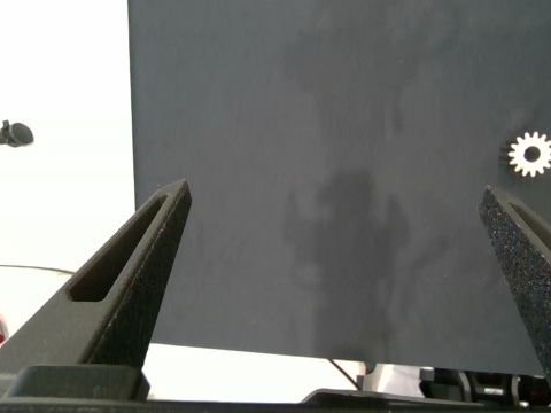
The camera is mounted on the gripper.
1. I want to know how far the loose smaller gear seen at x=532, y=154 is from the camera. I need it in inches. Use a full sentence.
As far as I can tell, the loose smaller gear seen at x=532, y=154 is 13.6 inches from the camera.
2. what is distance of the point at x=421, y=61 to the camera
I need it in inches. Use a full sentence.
From where the picture was taken, the point at x=421, y=61 is about 14.6 inches away.
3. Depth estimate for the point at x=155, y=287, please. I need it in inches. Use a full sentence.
In camera coordinates, the point at x=155, y=287 has a depth of 3.9 inches.
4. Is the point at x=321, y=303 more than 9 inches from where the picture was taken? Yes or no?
Yes.
